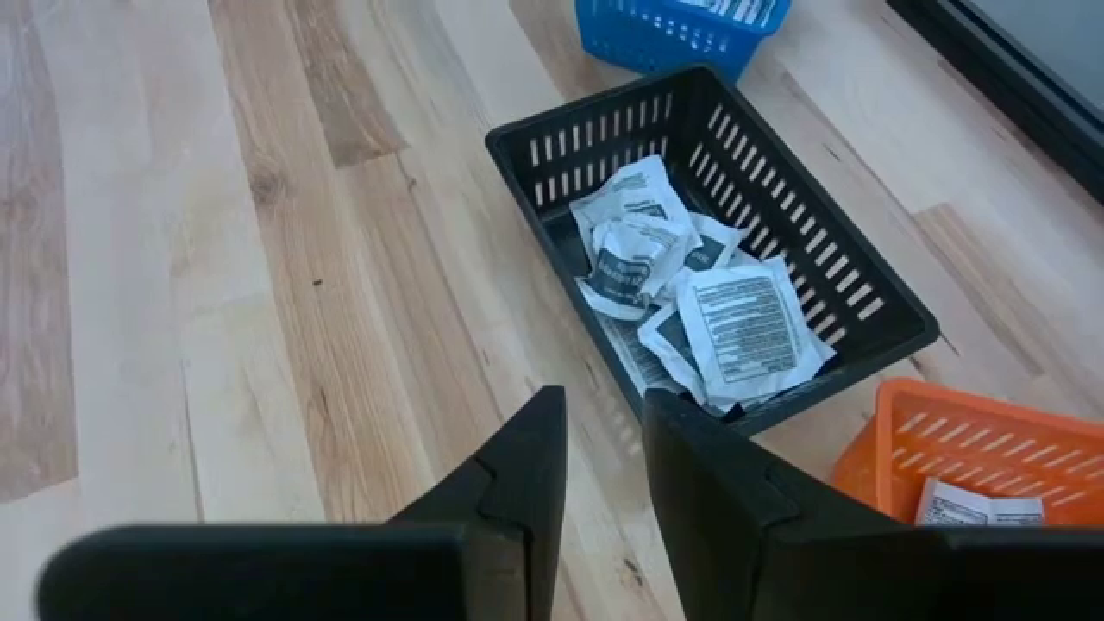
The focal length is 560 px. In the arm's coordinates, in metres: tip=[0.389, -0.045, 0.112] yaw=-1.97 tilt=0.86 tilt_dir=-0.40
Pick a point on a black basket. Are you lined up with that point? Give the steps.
Black basket: at (708, 295)
Spot straight below the gripper: (579, 509)
Gap right in the image ≈ 0.055 m
Gap up in the image ≈ 0.083 m
Image right, in the arm's axes = (cos(yaw), sin(yaw)) = (cos(-1.97), sin(-1.97)) = (-0.389, -0.921)
Image up, in the arm's axes = (-sin(yaw), cos(yaw)) = (0.921, -0.389)
Move = gap right × image right + gap up × image up = 0.055 × (-0.389, -0.921) + 0.083 × (0.921, -0.389) = (0.055, -0.083) m
Target = tip + move = (0.389, -0.045) + (0.055, -0.083) = (0.444, -0.128) m
Distance to move = √(0.055² + (-0.083)²) = 0.100 m
Lined up (within 0.02 m)? 0.100 ≥ 0.02, so no
